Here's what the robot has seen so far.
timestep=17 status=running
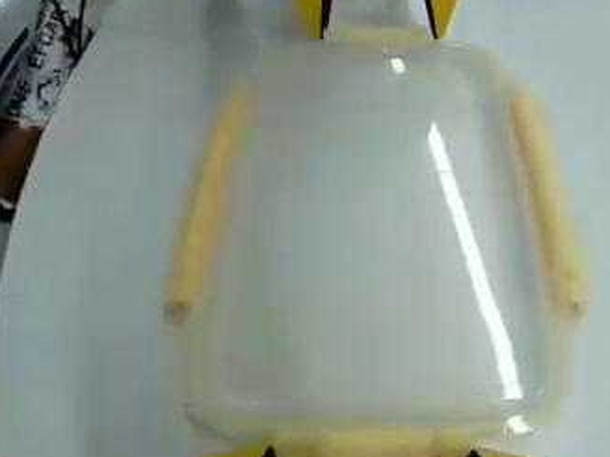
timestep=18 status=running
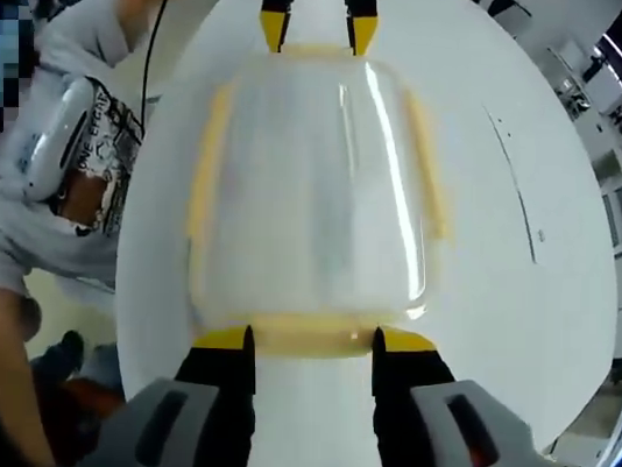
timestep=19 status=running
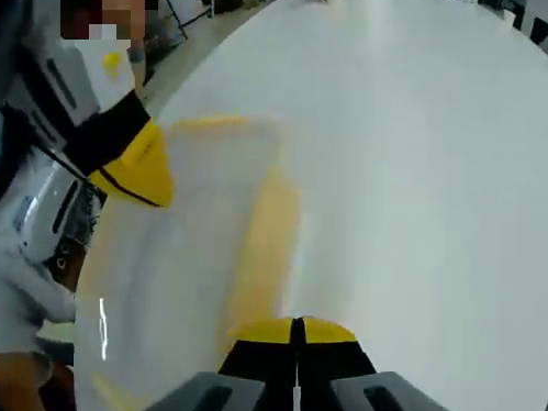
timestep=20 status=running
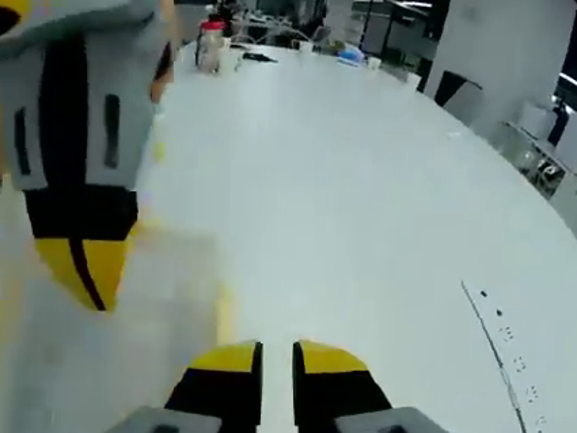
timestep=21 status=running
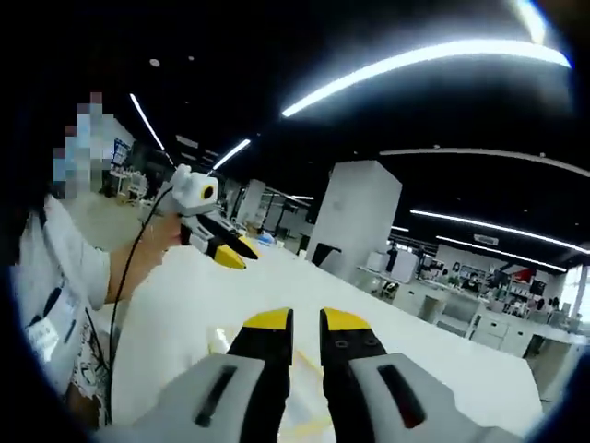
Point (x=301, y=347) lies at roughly 0.393 m from the camera.
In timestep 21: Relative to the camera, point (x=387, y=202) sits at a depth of 3.543 m.
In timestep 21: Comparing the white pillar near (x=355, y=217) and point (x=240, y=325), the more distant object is the white pillar near (x=355, y=217).
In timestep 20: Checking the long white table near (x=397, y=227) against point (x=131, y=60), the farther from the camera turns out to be the long white table near (x=397, y=227).
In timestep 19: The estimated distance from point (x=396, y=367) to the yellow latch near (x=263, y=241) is 0.140 m.
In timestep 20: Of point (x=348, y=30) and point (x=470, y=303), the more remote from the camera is point (x=348, y=30).
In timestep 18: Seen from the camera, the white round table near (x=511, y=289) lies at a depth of 0.247 m.
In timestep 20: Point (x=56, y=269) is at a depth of 0.094 m.
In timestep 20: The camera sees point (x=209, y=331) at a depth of 0.205 m.
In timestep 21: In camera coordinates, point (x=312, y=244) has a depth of 3.874 m.
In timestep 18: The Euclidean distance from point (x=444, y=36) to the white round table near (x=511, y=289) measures 0.602 m.
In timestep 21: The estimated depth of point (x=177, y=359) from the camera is 0.205 m.
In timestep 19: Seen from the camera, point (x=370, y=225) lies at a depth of 0.165 m.
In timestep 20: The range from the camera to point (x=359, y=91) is 0.908 m.
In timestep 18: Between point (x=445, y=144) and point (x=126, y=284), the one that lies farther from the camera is point (x=445, y=144).
